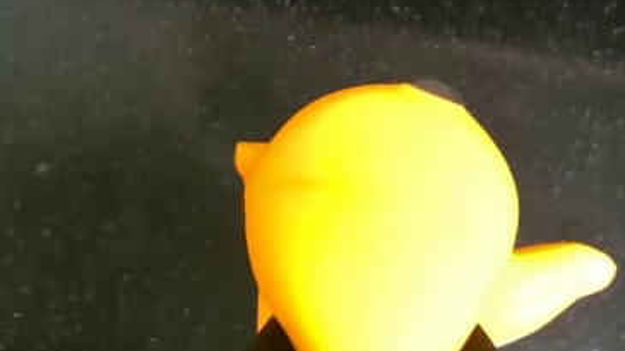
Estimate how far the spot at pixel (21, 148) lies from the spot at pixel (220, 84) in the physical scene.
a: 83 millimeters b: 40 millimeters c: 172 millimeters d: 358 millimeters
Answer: a
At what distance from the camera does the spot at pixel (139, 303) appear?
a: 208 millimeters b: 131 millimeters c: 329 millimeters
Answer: a
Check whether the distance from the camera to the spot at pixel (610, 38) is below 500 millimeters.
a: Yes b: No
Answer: a
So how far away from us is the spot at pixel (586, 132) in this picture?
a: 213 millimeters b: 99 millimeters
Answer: a
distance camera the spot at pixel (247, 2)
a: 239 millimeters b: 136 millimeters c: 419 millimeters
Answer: a
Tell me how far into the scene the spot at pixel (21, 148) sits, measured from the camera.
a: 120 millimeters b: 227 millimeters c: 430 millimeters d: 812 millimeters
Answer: b
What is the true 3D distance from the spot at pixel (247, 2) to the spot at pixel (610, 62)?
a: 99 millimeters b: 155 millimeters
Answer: b
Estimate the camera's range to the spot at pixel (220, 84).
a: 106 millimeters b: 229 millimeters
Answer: b
